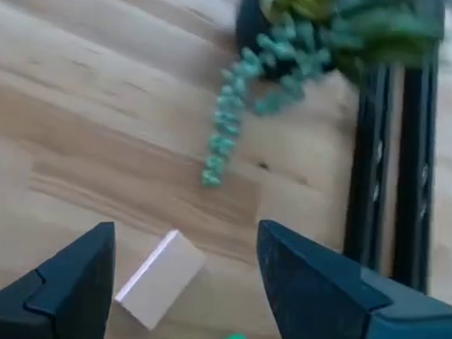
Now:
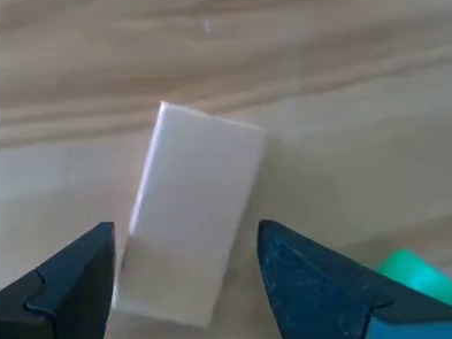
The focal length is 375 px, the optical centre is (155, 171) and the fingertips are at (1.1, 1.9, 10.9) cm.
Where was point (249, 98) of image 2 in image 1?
[203, 245]
